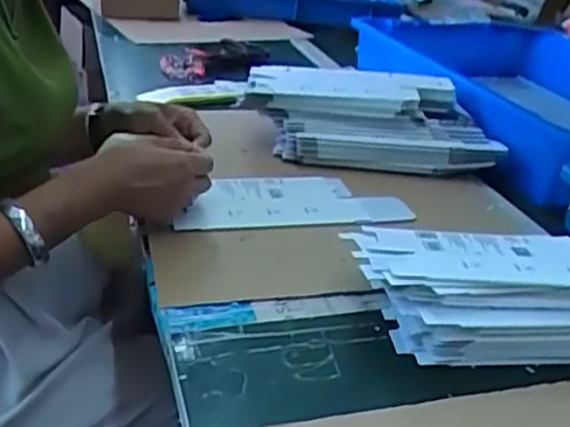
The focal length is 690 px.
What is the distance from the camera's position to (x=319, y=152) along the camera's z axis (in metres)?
0.887

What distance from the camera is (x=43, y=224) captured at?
643mm

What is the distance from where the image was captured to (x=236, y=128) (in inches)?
38.49

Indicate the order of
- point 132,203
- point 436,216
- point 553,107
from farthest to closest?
point 553,107, point 436,216, point 132,203

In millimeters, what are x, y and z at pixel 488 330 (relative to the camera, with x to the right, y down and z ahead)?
(158, 91, 535)

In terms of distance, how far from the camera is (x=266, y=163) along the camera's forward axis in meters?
0.893

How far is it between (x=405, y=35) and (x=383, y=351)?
2.882 feet

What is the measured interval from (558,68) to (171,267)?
1000 millimetres

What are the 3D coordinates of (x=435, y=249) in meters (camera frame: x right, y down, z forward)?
(0.129, 0.030, 0.592)

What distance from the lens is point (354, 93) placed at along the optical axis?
901mm

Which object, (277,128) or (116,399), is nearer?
(116,399)

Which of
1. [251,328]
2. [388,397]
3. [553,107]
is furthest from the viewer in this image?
[553,107]

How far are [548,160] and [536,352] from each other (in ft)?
1.227

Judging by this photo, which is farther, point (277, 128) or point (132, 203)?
point (277, 128)

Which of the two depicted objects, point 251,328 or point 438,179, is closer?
point 251,328

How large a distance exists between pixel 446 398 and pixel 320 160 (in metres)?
0.439

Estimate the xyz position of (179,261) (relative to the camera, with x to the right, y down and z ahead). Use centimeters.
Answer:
(-10.9, 5.0, 71.6)

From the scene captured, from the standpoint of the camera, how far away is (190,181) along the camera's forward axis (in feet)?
2.215

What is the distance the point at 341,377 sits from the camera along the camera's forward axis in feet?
1.730

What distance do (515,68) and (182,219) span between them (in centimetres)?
92.7

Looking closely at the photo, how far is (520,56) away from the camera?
137.6cm

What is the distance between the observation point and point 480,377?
0.540 meters

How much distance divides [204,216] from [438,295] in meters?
0.303
